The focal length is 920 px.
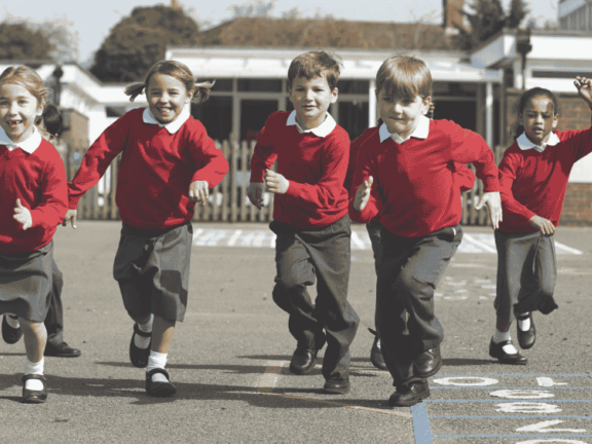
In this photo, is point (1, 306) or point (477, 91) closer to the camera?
point (1, 306)

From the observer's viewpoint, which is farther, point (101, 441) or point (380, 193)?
point (380, 193)

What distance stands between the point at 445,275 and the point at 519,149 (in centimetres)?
496

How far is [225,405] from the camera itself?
4.75 meters

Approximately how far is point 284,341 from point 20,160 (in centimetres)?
272

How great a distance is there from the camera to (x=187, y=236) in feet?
17.0

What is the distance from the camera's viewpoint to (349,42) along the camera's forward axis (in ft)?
181

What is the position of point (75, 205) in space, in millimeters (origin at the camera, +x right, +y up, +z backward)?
(-1234, 95, -5113)

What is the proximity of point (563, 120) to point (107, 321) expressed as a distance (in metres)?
14.6

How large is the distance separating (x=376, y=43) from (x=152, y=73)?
56.1 m

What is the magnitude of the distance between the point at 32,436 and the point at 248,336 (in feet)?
9.79

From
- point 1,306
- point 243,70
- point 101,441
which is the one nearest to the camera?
point 101,441

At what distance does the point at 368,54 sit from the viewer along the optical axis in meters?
26.8

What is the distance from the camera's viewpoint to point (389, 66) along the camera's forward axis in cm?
467

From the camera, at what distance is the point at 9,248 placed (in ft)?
15.7

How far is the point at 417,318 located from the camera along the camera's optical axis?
472 cm

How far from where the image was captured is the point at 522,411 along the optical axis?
4.56 metres

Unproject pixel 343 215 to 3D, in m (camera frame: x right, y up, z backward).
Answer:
(0.27, 0.04, -5.19)

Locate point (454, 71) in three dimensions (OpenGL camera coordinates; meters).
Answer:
(4.08, 3.88, -23.73)

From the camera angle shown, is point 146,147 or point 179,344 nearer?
point 146,147

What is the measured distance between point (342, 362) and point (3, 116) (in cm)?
225

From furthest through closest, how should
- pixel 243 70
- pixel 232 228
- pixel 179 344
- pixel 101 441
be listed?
pixel 243 70
pixel 232 228
pixel 179 344
pixel 101 441

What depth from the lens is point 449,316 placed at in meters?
7.98
